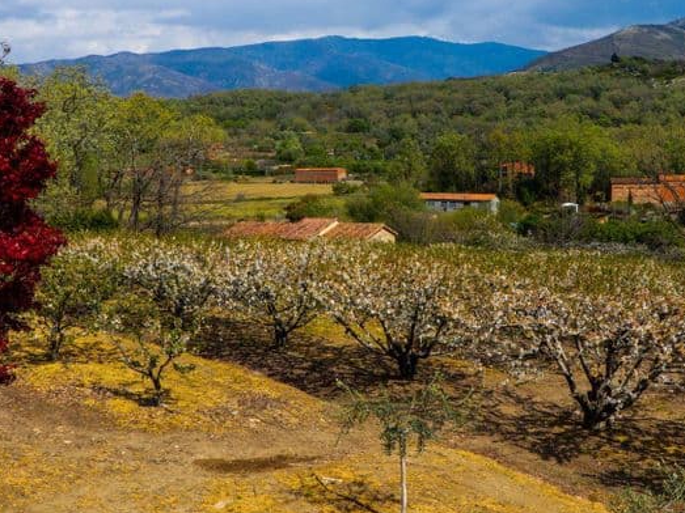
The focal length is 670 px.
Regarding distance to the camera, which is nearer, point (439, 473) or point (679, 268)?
point (439, 473)

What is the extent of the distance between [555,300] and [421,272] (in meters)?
4.97

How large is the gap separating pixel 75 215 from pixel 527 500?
128ft

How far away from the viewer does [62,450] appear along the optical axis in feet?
48.9

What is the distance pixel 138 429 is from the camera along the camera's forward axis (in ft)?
54.7

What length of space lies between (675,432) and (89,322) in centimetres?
1743

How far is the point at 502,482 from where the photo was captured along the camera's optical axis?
49.8 feet

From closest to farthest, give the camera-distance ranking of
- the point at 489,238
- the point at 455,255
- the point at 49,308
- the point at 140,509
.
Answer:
the point at 140,509 → the point at 49,308 → the point at 455,255 → the point at 489,238

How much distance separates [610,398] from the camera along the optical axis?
1777 cm

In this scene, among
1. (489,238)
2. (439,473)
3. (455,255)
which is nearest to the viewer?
(439,473)

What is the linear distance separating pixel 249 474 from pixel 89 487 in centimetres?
323

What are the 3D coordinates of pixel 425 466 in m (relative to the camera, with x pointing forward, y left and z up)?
(15.66, -1.93, -4.93)

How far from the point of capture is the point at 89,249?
28240mm

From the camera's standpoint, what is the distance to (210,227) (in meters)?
57.9

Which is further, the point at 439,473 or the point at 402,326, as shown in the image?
the point at 402,326

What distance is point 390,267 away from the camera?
24.2 metres

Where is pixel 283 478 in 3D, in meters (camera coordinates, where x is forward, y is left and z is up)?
(14.44, 1.26, -4.77)

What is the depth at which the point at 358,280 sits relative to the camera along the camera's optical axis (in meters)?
22.0

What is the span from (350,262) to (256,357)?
510cm

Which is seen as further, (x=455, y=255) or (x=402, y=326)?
(x=455, y=255)

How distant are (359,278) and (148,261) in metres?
8.68

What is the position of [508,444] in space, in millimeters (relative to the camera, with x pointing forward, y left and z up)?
(17900, -4468, -5049)

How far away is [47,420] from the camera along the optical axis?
16.5 meters
